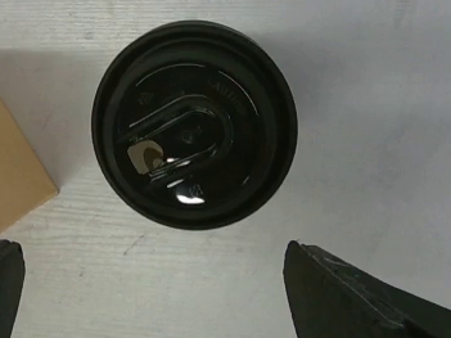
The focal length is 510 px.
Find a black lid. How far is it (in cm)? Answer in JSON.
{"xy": [195, 113], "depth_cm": 20.5}
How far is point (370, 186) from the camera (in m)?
0.300
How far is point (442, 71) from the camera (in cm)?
27.9
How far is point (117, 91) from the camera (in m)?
0.210
